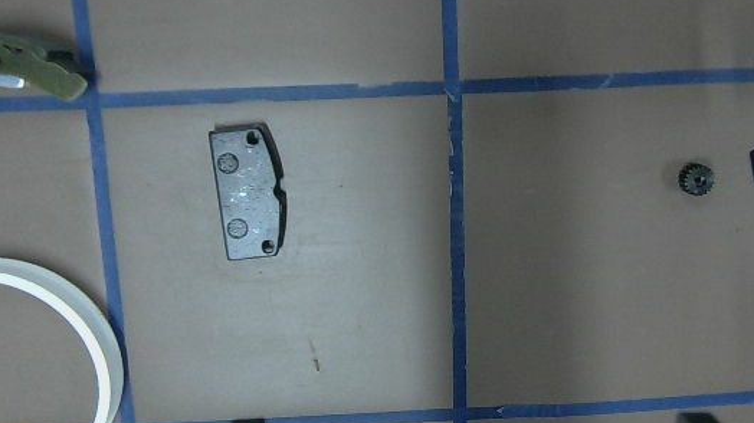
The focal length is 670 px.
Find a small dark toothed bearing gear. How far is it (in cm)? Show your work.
Position in the image: (697, 179)
Edges: (678, 179), (714, 179)
Span in pixels = 714 - 678 = 36 px
Actual span ≈ 2.5 cm
Depth = focal length * actual span / span in pixels = 670 * 2.5 / 36 = 46.5 cm
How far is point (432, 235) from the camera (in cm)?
46.7
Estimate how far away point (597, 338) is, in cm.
48.7
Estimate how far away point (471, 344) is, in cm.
48.4
